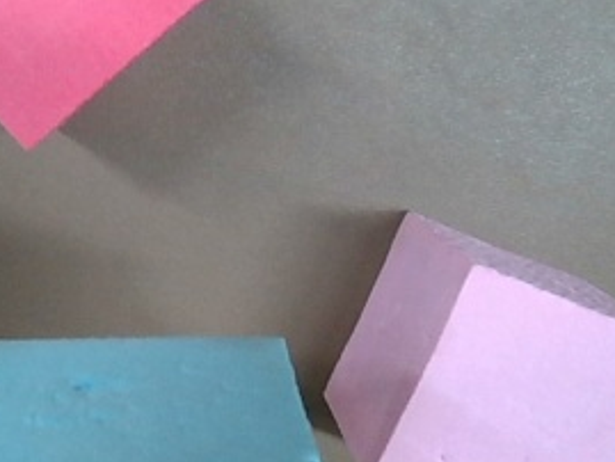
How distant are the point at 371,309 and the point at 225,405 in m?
0.13

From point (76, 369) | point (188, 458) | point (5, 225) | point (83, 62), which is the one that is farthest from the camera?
point (5, 225)

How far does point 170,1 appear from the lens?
19.0 centimetres

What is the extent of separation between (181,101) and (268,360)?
116 millimetres

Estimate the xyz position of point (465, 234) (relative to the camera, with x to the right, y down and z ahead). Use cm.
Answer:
(4.6, 0.1, 27.8)

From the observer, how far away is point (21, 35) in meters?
0.19

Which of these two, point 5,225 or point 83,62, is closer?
point 83,62

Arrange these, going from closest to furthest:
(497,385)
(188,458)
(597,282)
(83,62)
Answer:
(188,458) < (83,62) < (497,385) < (597,282)

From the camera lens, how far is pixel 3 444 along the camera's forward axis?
122 millimetres

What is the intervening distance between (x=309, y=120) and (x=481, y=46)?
0.05m

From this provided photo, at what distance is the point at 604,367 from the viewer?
0.23 m

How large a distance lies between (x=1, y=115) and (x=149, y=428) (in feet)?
0.30

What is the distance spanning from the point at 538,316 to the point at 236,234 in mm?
89

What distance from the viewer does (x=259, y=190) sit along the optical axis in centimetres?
26.4

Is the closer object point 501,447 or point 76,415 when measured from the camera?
point 76,415

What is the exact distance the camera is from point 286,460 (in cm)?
12.3

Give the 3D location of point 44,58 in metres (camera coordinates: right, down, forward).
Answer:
(-0.058, -0.038, 0.188)

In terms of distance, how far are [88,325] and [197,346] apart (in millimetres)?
110

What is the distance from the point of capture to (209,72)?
0.25 metres

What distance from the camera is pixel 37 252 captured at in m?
0.26

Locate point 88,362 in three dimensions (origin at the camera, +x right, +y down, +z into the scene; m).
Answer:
(-0.039, 0.023, 0.153)

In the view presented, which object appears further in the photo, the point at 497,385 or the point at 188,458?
the point at 497,385

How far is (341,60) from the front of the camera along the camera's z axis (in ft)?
0.85
